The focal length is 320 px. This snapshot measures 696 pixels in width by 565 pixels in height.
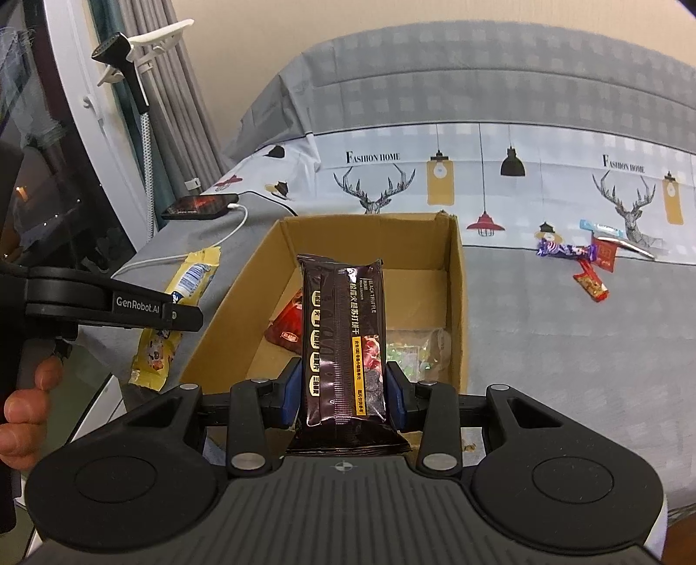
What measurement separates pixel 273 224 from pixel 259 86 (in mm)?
647

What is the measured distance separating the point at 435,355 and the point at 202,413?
34.2 cm

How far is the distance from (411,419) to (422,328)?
0.358 metres

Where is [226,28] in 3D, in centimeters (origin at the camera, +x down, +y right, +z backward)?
(-84.9, -38.8, -75.3)

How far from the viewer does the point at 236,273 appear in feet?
1.616

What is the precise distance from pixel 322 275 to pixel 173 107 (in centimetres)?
105.6

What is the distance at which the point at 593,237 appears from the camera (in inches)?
20.71

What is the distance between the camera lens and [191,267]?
230 millimetres

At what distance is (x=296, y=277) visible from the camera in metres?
0.564

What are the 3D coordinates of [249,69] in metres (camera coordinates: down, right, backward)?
(-0.713, -0.313, -0.847)

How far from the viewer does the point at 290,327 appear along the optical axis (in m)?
0.467

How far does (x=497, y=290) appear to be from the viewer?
19.50 inches

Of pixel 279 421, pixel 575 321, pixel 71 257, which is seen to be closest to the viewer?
pixel 279 421

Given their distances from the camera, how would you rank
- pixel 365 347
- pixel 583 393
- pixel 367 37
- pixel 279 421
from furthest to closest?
1. pixel 367 37
2. pixel 583 393
3. pixel 365 347
4. pixel 279 421

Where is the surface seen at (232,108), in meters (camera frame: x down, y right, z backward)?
(-0.634, -0.399, -0.967)

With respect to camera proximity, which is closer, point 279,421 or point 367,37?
point 279,421

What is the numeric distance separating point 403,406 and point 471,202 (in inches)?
26.24

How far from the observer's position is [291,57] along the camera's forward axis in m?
0.787

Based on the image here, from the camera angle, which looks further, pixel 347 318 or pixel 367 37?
pixel 367 37

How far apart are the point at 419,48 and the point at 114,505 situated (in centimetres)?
82.1

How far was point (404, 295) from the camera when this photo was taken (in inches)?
19.36

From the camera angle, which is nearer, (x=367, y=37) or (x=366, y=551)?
(x=366, y=551)

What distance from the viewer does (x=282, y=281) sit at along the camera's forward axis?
535 mm
